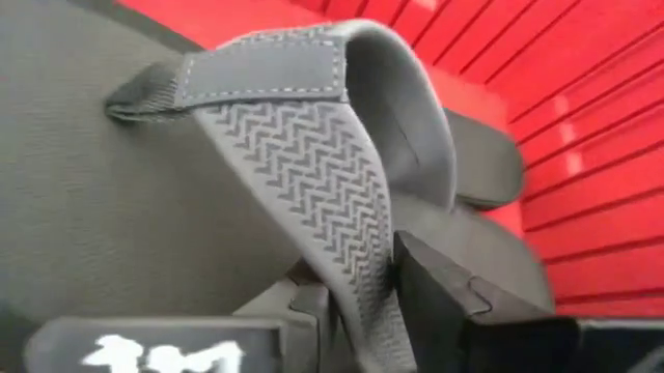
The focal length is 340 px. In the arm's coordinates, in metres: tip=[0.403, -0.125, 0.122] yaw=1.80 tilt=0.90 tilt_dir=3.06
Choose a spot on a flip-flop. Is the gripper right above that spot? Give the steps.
Flip-flop: pixel (301, 156)
Where the gripper would land: (365, 244)
Gap right in the picture ≈ -0.031 m
Gap up in the picture ≈ 0.009 m
Picture right, in the arm's axes = (cos(yaw), sin(yaw)) = (cos(1.80), sin(1.80)) = (-0.227, 0.974)
Picture up, in the arm's axes = (-sin(yaw), cos(yaw)) = (-0.974, -0.227)
Move = gap right · picture right + gap up · picture up = -0.031 · (-0.227, 0.974) + 0.009 · (-0.974, -0.227) = (-0.002, -0.032) m
Target = tip + move = (0.403, -0.125) + (-0.002, -0.032) = (0.401, -0.157) m
Distance to move = √((-0.002)² + (-0.032)²) = 0.032 m
Lined up (within 0.02 m)? 0.032 ≥ 0.02, so no
